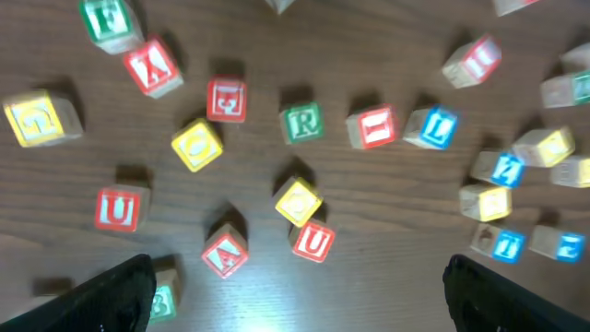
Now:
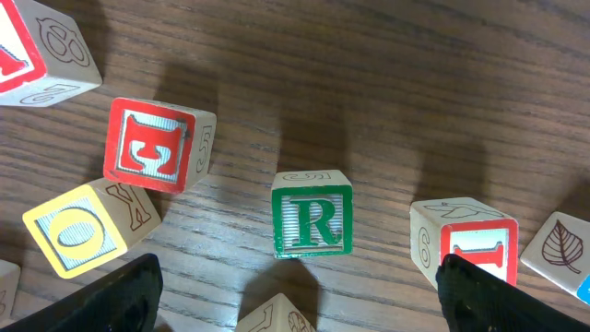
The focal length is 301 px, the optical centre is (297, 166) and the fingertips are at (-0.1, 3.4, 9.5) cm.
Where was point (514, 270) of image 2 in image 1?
[391, 130]
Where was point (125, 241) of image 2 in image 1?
[220, 147]
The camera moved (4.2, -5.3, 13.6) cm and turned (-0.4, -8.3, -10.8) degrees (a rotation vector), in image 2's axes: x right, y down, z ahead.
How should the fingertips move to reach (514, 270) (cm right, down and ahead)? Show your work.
Match in image 1: (391, 130)
Lens distortion: small
With the camera's turn undone = (391, 130) rotated by (0.4, 8.3, 10.8) degrees = (447, 149)
Parallax in y = 149 - 270 = -121 px
Pixels from centre = 149 - 166 = -17 px
Depth = (focal length × move down - pixels from centre × move ahead) / parallax = (301 × (-5.3) - (-17) × 13.6) / (-121) = (-1595.3 - (-231.2)) / (-121) = -1364.1 / (-121) = 11.3 cm
Right of the camera ≈ 8.3 cm
Down from the camera ≈ 4.0 cm
Offset = (right, down, depth) - fingertips = (8.3, 4.0, 11.3) - (-0.1, 3.4, 9.5) = (8.4, 0.6, 1.8) cm
If I closed now, would that point be between the fingertips? no
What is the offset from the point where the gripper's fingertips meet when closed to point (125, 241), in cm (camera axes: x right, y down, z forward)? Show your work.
Match in image 1: (220, 147)
Lens distortion: small
With the camera's turn undone = (220, 147) rotated by (0.4, 8.3, 10.8) degrees = (270, 136)
Parallax in x = 270 - 125 = 145 px
Pixels from centre = 270 - 297 = -27 px
Depth = (focal length × move right - pixels from centre × move ahead) / parallax = (301 × 4.2 - (-27) × 13.6) / 145 = (1264.2 - (-367.2)) / 145 = 1631.4 / 145 = 11.3 cm
Right of the camera = (x - centre x) × depth / focal length = (125 - 297) × 11.3 / 301 = -6.5 cm
Down from the camera = (y - centre y) × depth / focal length = (241 - 166) × 11.3 / 301 = 2.8 cm
Offset = (right, down, depth) - fingertips = (-6.5, 2.8, 11.3) - (-0.1, 3.4, 9.5) = (-6.4, -0.6, 1.8) cm
If I closed now, would that point be between the fingertips? no
